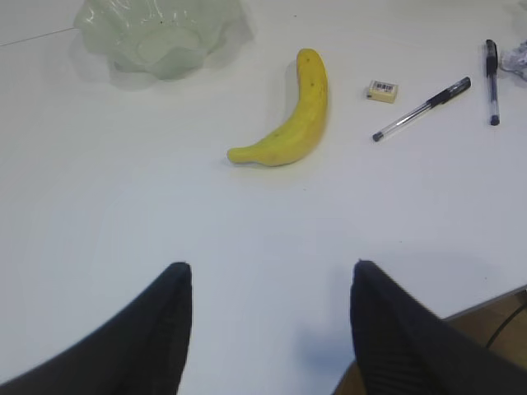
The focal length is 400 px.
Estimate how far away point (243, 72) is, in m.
0.530
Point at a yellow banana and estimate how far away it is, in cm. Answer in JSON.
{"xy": [292, 119], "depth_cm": 42.7}
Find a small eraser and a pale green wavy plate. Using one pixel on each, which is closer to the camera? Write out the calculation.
Small eraser: pixel (383, 90), depth ~ 47.7 cm
Pale green wavy plate: pixel (107, 37), depth ~ 58.6 cm
Compare the depths: 47.7 < 58.6
Closer: small eraser
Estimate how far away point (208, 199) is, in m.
0.414
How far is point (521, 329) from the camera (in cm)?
32.9
